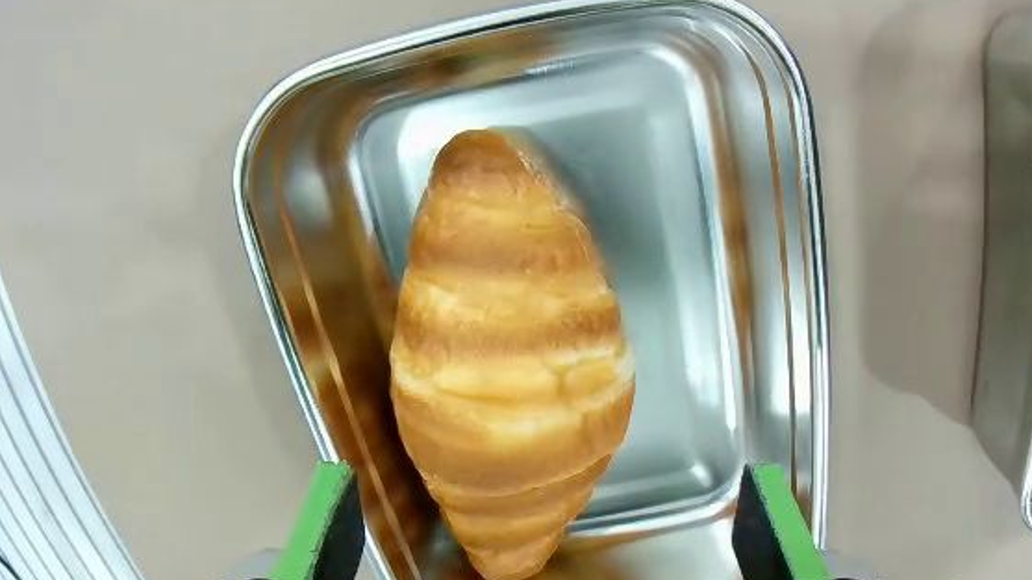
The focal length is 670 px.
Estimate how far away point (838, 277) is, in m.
0.20
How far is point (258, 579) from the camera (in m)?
0.09
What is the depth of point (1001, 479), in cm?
23.7
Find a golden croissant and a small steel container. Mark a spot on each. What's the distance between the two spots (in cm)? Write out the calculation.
Golden croissant: at (510, 454), depth: about 17.1 cm
Small steel container: at (308, 147), depth: about 16.5 cm
Offset in the image plane: about 9.6 cm
Depth offset = 17.1 - 16.5 = 0.6 cm
Total distance = sqrt(offset in the image plane^2 + depth offset^2) = sqrt(9.6^2 + 0.6^2) = 9.6 cm
